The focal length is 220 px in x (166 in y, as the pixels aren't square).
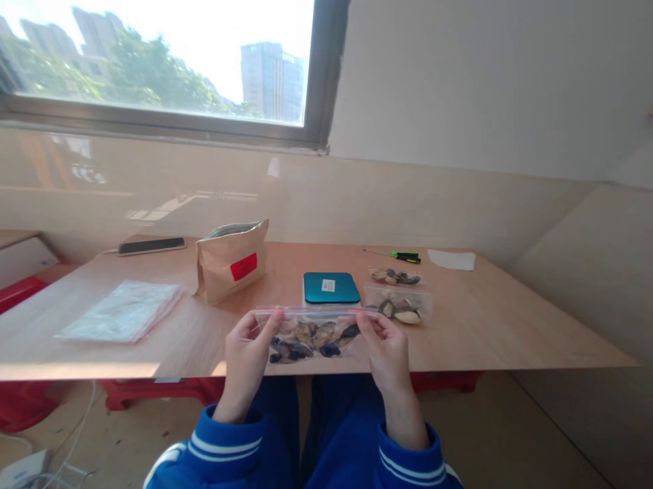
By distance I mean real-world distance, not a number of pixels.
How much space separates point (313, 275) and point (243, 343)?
12.66 inches

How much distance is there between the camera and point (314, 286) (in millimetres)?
519

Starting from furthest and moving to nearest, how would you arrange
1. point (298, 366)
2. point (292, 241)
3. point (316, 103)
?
point (292, 241) > point (316, 103) > point (298, 366)

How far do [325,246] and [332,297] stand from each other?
0.323m

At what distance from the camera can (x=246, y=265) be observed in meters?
0.457

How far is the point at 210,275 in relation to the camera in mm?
425

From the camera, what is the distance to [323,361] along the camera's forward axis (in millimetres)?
361

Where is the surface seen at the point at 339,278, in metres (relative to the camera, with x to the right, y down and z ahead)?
(0.034, 0.118, 0.568)

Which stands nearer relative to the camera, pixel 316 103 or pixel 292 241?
pixel 316 103

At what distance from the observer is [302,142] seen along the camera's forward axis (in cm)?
57.2

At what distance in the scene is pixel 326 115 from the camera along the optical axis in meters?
0.536

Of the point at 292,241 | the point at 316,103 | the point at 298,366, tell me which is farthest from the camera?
the point at 292,241

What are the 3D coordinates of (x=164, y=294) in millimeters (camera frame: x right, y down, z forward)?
(-355, 145, 463)

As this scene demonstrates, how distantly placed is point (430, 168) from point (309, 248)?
50.4cm

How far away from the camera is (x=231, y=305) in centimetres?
47.0

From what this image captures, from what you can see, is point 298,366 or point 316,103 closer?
point 298,366

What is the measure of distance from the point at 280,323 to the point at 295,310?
0.030m

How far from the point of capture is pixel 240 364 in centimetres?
23.6

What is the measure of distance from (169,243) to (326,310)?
609mm

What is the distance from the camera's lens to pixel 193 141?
0.547m

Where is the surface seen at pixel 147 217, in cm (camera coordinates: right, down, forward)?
(-194.0, -38.9, 228.9)

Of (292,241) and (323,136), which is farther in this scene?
(292,241)

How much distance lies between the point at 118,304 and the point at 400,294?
601 millimetres
